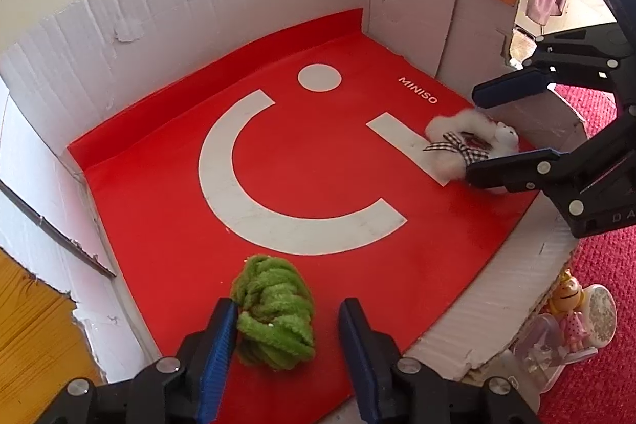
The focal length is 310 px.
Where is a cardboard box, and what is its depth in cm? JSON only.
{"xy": [441, 7], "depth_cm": 16.6}
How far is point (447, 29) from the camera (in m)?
0.175
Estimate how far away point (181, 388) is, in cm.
7.4
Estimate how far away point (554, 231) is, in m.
0.108
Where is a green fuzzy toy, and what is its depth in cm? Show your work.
Position in the image: (271, 293)
Opposite edges: (267, 256), (279, 370)
Apparent size = √((279 − 267)² + (370 − 256)²) = 115 px
True size ≈ 4.4 cm
Depth = focal length × true size / apparent size = 310 × 4.4 / 115 = 11.9 cm
